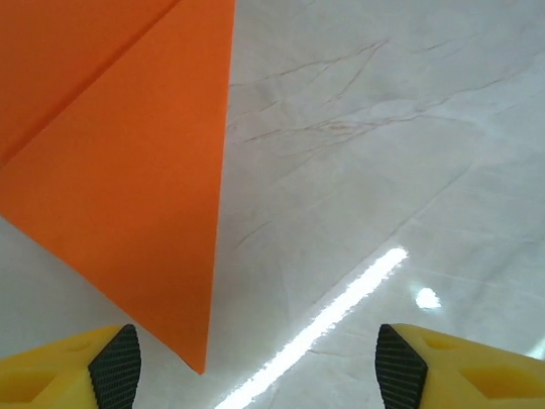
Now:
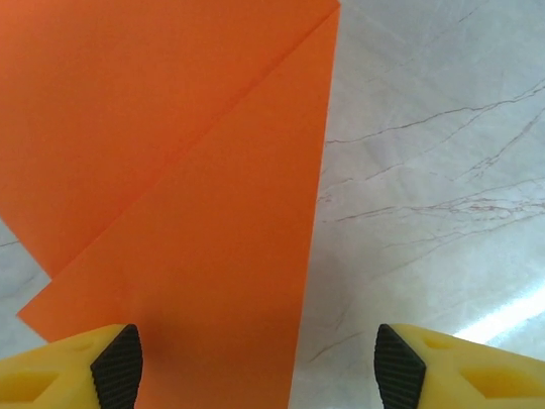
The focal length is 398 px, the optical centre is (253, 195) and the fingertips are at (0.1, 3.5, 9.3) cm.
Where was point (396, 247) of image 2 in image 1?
[286, 158]
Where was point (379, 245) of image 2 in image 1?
[275, 158]
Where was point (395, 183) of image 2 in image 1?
[280, 113]
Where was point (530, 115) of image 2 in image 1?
[358, 66]
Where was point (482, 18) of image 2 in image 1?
[327, 0]
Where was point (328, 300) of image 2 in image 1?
[243, 201]
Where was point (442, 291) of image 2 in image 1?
[318, 185]
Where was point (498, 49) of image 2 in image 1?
[336, 23]
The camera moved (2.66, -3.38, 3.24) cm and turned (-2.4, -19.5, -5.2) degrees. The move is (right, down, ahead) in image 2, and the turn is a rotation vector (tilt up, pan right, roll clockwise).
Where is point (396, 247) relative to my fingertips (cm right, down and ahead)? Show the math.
In image 1: (286, 158)
Lens distortion: small
Corrected for the turn = (286, 158) rotated by (2.4, 19.5, 5.2) degrees = (437, 147)
Parallax in y = 147 - 247 = -100 px
Pixels from centre = 147 - 195 = -48 px
Depth = (focal length * move down - pixels from centre * move ahead) / parallax = (398 * (-3.38) - (-48) * 3.24) / (-100) = (-1345.24 - (-155.52)) / (-100) = -1189.72 / (-100) = 11.9 cm
Right of the camera = (x - centre x) * depth / focal length = (396 - 253) * 11.9 / 398 = 4.3 cm
Down from the camera = (y - centre y) * depth / focal length = (247 - 195) * 11.9 / 398 = 1.6 cm
From the fingertips = (right, down, depth) - fingertips = (4.3, 1.6, 11.9) - (0.1, 3.5, 9.3) = (4.2, -1.9, 2.6) cm
Between the fingers? no
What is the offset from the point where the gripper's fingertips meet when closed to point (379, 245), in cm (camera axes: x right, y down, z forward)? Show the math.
In image 1: (275, 158)
Lens distortion: small
Corrected for the turn = (275, 158) rotated by (2.4, 19.5, 5.2) degrees = (424, 146)
Parallax in y = 146 - 245 = -99 px
Pixels from centre = 146 - 195 = -49 px
Depth = (focal length * move down - pixels from centre * move ahead) / parallax = (398 * (-3.38) - (-49) * 3.24) / (-99) = (-1345.24 - (-158.76)) / (-99) = -1186.48 / (-99) = 12.0 cm
Right of the camera = (x - centre x) * depth / focal length = (379 - 253) * 12.0 / 398 = 3.8 cm
Down from the camera = (y - centre y) * depth / focal length = (245 - 195) * 12.0 / 398 = 1.5 cm
From the fingertips = (right, down, depth) - fingertips = (3.8, 1.5, 12.0) - (0.1, 3.5, 9.3) = (3.7, -2.0, 2.7) cm
Between the fingers? no
